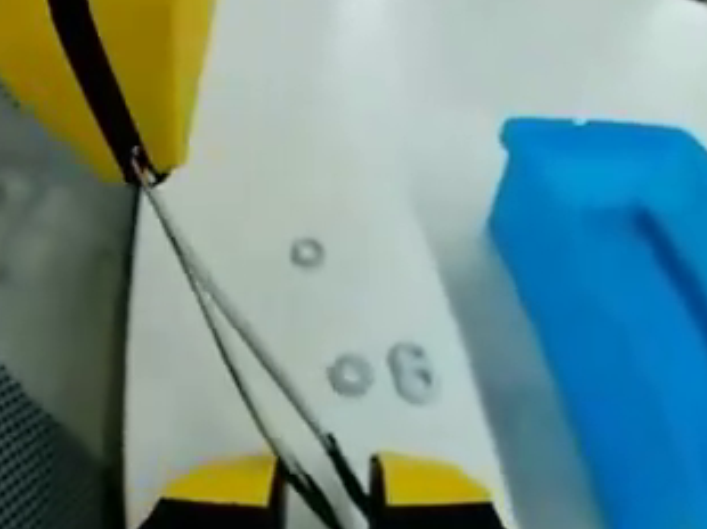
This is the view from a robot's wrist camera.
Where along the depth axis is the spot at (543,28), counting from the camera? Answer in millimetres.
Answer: 419 millimetres.
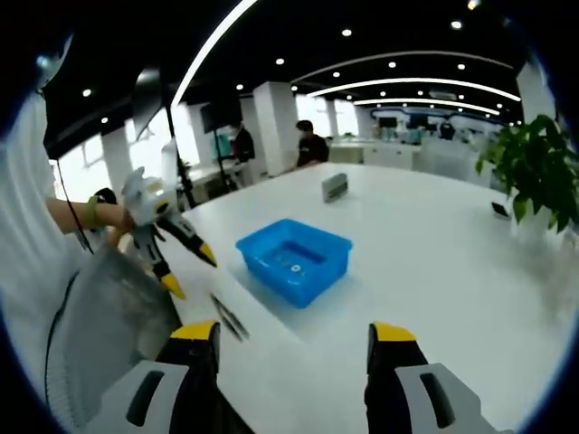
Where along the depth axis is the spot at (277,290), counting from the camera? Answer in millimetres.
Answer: 280 millimetres.
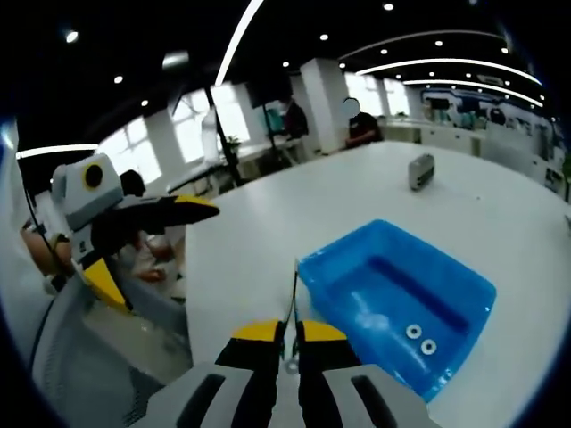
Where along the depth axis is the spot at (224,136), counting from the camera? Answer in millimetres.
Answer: 798 millimetres.
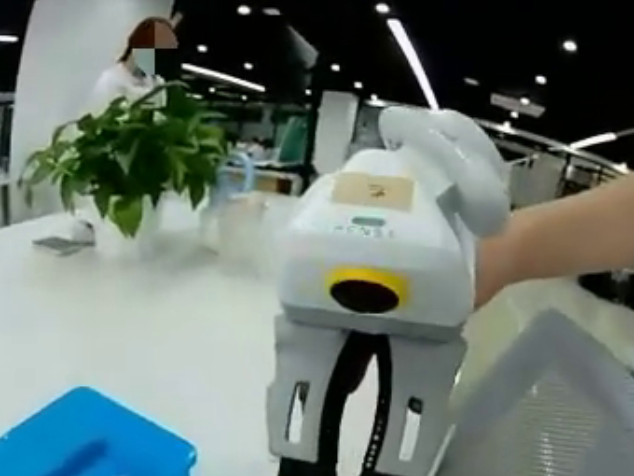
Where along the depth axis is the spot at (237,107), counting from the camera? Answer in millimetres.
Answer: 4752 millimetres.
